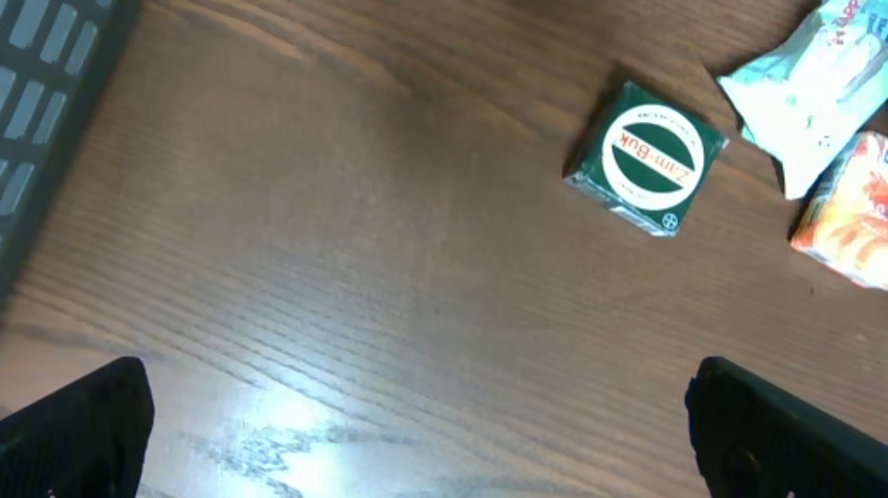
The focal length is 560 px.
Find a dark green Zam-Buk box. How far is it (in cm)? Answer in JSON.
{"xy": [642, 164], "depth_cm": 29.8}
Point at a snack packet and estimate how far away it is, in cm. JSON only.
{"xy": [807, 93], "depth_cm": 29.5}
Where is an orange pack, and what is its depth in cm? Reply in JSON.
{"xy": [868, 217], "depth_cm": 29.6}
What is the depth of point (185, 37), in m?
0.320
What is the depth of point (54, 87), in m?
0.257
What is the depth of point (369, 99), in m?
0.320
